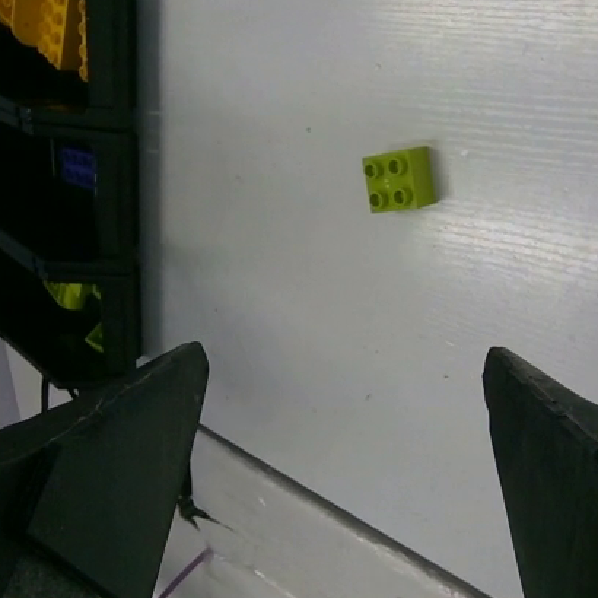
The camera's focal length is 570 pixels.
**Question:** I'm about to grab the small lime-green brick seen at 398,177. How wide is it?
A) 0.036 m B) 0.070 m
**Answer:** A)

